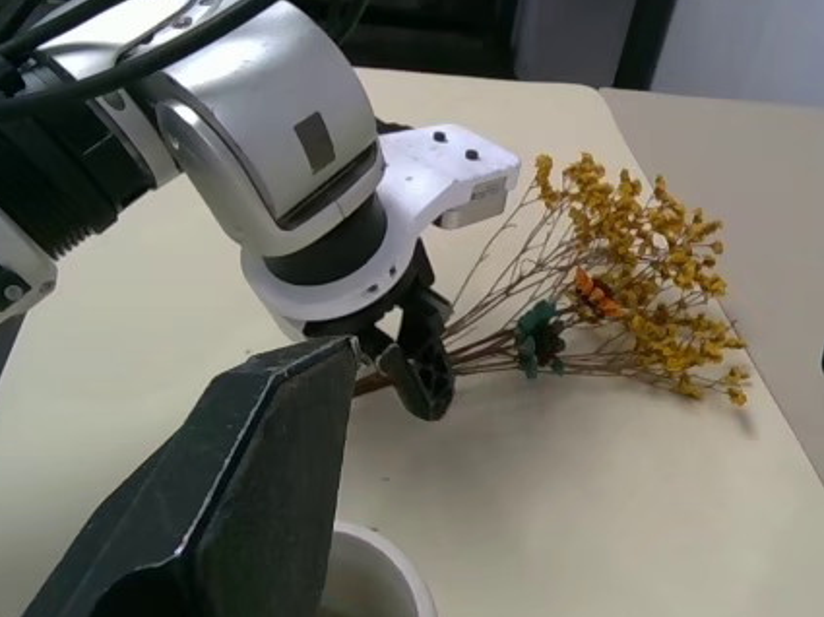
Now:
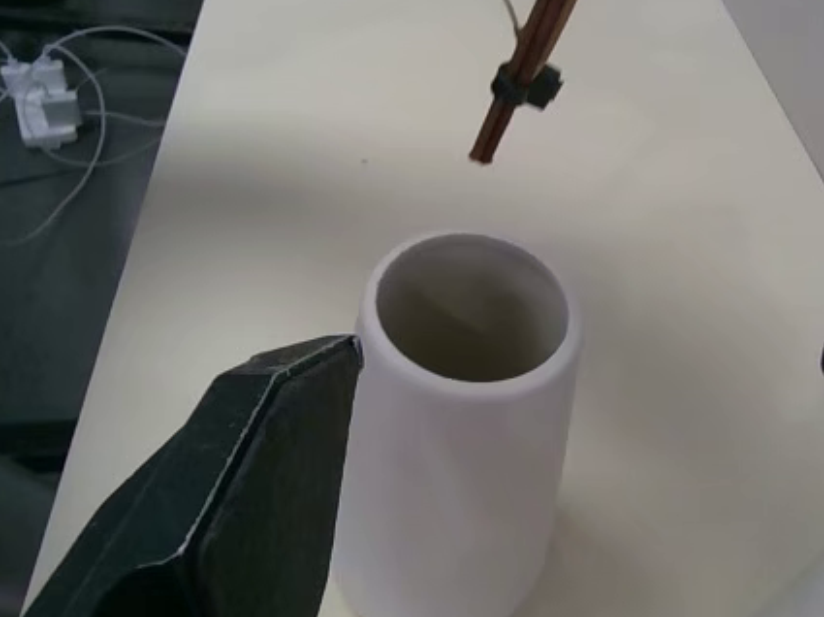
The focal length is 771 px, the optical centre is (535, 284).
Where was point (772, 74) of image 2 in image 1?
hidden
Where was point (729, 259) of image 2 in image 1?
[642, 432]
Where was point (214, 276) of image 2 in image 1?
[57, 504]
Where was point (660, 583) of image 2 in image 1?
out of view
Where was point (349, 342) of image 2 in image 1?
on the gripper
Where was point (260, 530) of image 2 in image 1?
on the gripper
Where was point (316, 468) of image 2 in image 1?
on the gripper
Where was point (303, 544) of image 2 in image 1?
on the gripper
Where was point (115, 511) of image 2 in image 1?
on the gripper
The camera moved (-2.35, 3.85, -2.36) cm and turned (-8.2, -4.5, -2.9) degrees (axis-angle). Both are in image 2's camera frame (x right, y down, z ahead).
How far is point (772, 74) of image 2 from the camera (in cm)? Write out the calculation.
In image 1: hidden, so can't triangulate
Depth ≈ 58.2 cm
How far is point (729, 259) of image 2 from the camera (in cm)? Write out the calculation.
In image 1: (642, 432)
Lens distortion: small
Corrected for the turn = (642, 432) rotated by (8.2, 4.5, 2.9) degrees = (697, 328)
Shift in y = 328 − 259 = 69 px
Pixels from centre = 328 − 284 = 44 px
Depth = (focal length × move down − pixels from centre × move ahead) / shift = (771 × 3.85 − 44 × (-2.36)) / 69 = (2968.35 − (-103.84)) / 69 = 3072.19 / 69 = 44.5 cm
